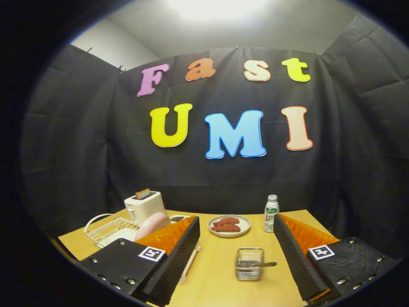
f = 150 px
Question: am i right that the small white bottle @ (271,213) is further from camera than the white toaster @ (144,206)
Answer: No.

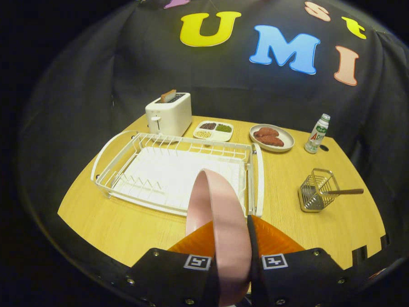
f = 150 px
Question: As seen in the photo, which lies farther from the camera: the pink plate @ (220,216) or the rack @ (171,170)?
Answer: The rack.

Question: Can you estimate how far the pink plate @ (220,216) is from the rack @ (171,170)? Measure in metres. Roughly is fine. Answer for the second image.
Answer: ~0.36 m.

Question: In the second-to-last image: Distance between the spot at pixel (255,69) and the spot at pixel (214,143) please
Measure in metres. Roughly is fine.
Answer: ~0.65 m.

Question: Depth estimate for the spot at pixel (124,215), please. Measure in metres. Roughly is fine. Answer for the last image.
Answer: ~0.31 m.

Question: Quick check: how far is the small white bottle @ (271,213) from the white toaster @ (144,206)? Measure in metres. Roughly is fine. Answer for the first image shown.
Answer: ~0.56 m.

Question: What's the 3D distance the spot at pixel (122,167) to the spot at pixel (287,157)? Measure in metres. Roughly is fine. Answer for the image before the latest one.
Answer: ~1.14 m.

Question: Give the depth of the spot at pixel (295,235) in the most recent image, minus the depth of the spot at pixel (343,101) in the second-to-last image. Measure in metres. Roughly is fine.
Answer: -0.31 m.

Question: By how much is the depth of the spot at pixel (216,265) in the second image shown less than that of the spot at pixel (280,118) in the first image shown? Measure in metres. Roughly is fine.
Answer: 0.71 m.

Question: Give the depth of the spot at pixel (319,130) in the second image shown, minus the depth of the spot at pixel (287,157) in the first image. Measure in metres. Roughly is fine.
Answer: -0.30 m.

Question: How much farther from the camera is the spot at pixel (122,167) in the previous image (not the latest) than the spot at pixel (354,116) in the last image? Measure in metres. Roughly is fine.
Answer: 0.47 m.

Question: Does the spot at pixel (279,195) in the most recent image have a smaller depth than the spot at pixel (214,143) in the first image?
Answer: Yes.

